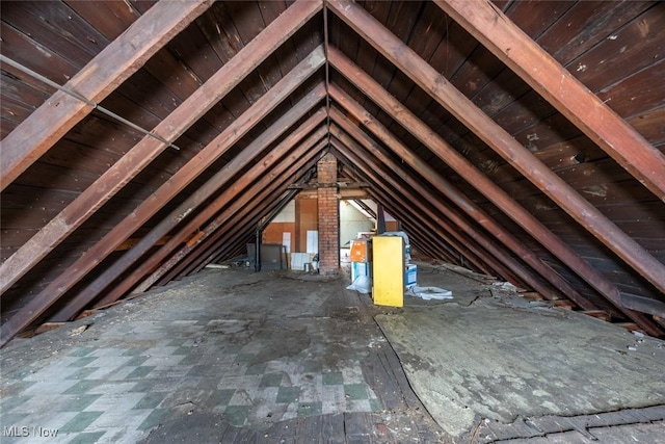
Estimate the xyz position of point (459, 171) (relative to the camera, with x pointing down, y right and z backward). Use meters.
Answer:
(-0.45, 1.12, -2.20)

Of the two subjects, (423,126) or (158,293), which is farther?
(158,293)

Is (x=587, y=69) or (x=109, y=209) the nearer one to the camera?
(x=587, y=69)

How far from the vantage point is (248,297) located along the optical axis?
12.7ft

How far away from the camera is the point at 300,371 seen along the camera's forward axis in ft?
6.17

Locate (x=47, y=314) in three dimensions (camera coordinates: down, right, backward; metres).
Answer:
(1.04, -3.20, -2.80)

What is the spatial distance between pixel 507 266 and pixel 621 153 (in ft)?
8.77

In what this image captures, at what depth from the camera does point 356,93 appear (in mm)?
2611

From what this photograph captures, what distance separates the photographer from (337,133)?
13.2 feet

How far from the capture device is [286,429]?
1351mm

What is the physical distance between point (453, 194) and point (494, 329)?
4.83 ft

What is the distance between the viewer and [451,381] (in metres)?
1.75

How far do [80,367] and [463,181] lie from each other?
380cm

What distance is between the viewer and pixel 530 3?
1083 mm

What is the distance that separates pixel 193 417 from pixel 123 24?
6.82 ft

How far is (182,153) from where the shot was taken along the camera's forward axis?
221 cm

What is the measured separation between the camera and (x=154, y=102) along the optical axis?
1.61m

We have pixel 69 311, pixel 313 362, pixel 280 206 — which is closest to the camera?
pixel 313 362

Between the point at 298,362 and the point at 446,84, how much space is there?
227 cm

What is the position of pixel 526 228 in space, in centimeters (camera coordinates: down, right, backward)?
(6, 176, -227)

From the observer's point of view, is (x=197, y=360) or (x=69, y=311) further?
(x=69, y=311)

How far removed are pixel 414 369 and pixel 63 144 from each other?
2756 millimetres

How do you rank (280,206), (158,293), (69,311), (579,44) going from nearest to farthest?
1. (579,44)
2. (69,311)
3. (158,293)
4. (280,206)
